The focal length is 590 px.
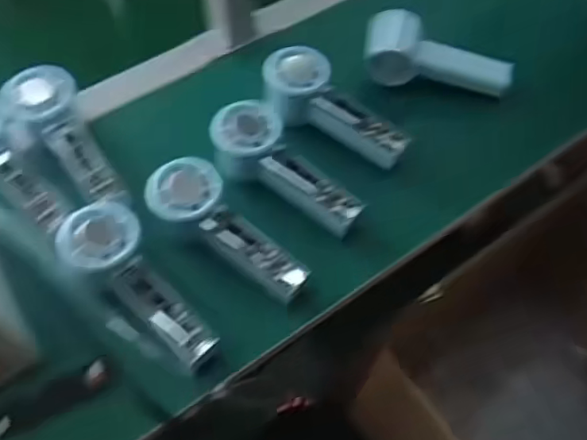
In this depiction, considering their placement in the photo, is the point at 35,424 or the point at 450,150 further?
the point at 450,150

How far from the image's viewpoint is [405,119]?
0.68m

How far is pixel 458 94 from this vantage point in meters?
0.64

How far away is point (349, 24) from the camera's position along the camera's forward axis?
2.053 ft

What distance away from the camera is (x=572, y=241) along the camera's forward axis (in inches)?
29.39

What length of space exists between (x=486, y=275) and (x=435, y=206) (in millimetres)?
316

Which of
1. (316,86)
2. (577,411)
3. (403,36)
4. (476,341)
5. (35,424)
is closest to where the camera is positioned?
(35,424)

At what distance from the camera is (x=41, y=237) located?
496mm

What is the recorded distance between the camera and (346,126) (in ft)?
1.82

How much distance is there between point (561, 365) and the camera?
0.82 metres

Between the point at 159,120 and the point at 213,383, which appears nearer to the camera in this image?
the point at 213,383

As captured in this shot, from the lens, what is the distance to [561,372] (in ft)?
2.72

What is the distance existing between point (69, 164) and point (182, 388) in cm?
22.3

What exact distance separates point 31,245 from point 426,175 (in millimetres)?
414

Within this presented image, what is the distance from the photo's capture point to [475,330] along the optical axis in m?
0.92

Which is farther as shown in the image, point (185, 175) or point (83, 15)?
point (83, 15)

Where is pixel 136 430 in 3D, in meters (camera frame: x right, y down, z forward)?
(-0.121, 0.162, 0.455)

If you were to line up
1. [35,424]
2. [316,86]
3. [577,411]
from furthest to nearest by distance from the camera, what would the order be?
[577,411] → [316,86] → [35,424]

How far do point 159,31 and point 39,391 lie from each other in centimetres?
71.8

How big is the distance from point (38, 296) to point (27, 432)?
105 mm

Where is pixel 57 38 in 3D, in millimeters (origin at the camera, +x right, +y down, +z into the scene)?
(-381, -293, 957)

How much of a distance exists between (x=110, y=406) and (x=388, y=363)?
313mm

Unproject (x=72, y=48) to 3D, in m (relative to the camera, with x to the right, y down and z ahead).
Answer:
(-0.363, -0.283, 0.976)
